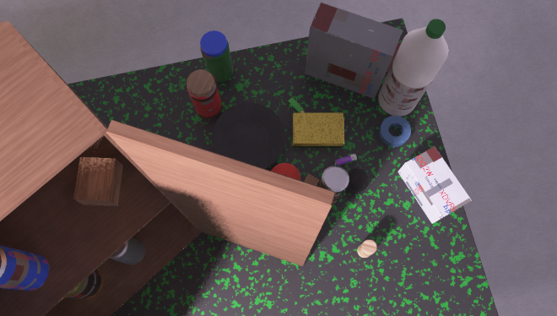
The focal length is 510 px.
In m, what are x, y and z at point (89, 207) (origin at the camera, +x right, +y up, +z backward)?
(-0.292, -0.076, -0.790)

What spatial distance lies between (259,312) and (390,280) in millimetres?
279

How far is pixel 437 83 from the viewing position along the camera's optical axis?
1.890 meters

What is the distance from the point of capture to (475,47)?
76.01 inches

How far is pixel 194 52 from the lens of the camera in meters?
1.930

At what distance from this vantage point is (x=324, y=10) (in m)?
1.022

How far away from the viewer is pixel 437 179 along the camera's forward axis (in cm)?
105.8

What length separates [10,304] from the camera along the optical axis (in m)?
0.749

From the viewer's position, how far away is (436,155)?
3.522 ft

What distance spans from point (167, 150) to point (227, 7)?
5.285 feet

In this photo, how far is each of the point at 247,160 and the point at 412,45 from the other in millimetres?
427

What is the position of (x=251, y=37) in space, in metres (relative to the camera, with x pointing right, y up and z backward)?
(-0.104, 0.454, -1.947)

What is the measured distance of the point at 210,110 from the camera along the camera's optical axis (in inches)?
44.23

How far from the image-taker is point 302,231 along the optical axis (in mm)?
651

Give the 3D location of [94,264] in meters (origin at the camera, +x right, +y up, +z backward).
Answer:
(-0.276, -0.158, -0.765)
